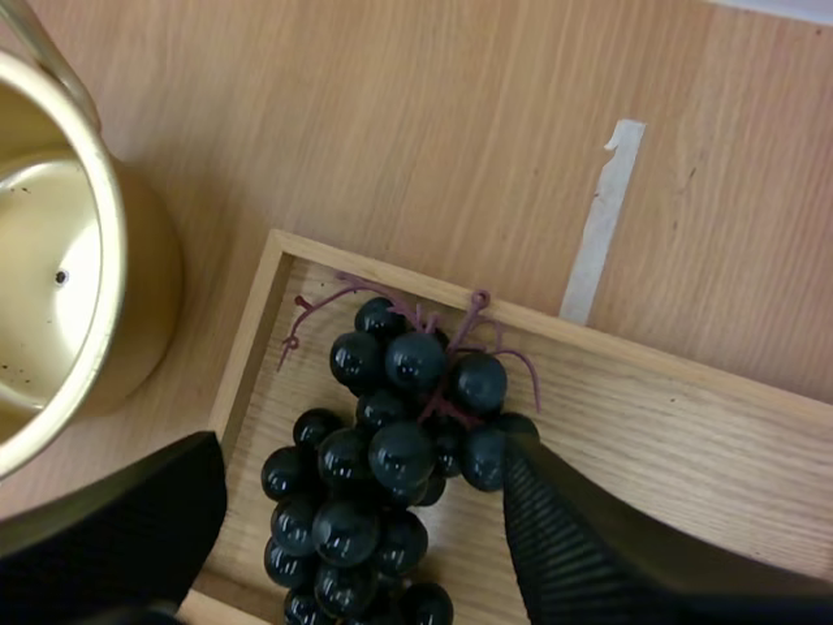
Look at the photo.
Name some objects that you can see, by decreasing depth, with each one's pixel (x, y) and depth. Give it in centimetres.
1. gold metal pot: [91, 272]; 24.4 cm
2. wooden tray: [738, 464]; 19.6 cm
3. black grape bunch: [345, 542]; 15.4 cm

